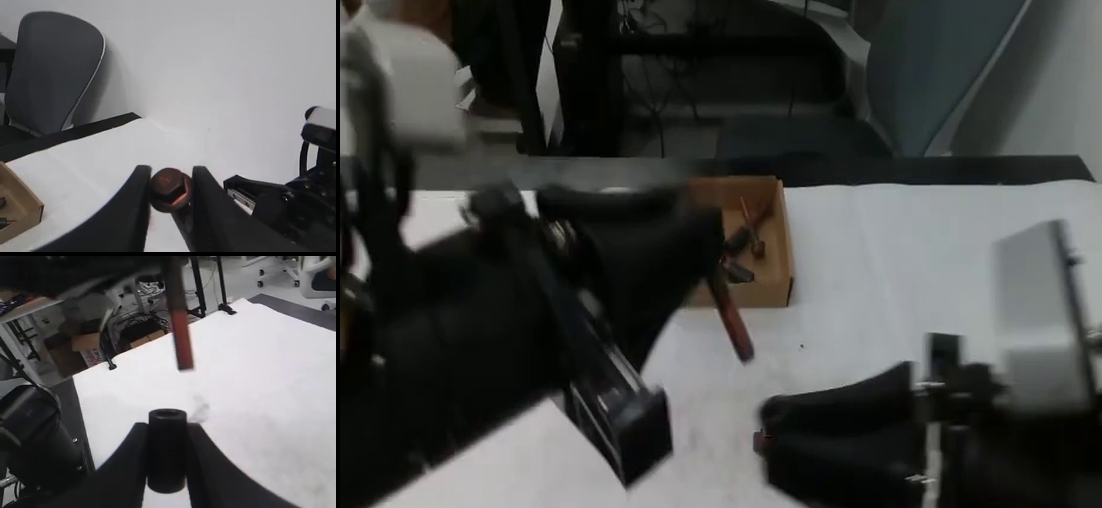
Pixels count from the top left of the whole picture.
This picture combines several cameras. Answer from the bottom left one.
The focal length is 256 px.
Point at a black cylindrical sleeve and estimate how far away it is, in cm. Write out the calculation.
Pixel: (166, 455)
Edges: (167, 409), (167, 493)
Size in the image = 493 - 409 = 84 px
Physical size ≈ 3.6 cm
Distance from the camera = focal length × physical size / size in the image = 256 × 3.6 / 84 = 11.0 cm
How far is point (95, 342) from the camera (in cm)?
199.9
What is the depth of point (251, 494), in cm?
6.6
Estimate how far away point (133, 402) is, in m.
0.579
